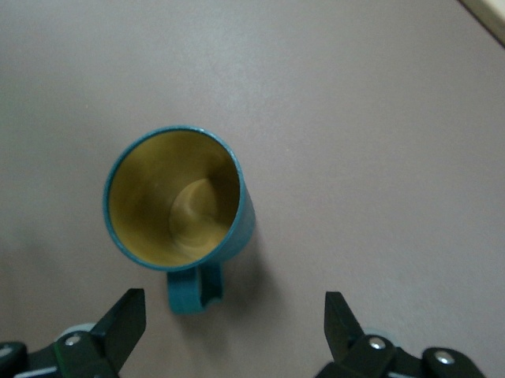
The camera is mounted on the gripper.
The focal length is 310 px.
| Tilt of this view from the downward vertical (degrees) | 15 |
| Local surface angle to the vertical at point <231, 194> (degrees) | 81 |
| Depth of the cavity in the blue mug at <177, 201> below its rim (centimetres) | 9.5 |
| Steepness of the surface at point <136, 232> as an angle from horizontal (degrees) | 89 |
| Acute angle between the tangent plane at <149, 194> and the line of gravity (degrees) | 0 |
